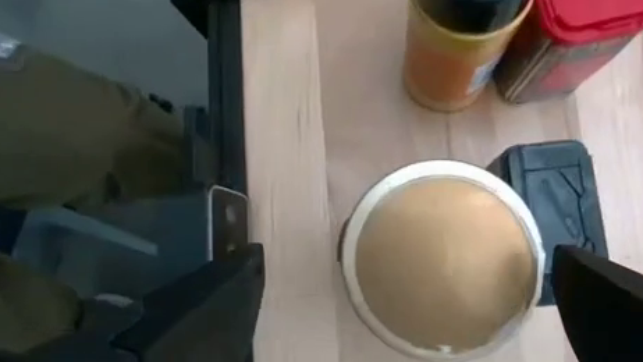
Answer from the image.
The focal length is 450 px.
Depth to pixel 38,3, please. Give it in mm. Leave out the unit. 1285
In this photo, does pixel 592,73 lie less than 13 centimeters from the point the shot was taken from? No
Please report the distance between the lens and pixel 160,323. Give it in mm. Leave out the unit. 67
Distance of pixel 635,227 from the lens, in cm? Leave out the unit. 22.0
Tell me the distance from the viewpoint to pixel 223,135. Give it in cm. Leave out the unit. 26.2
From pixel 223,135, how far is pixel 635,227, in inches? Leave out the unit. 9.0
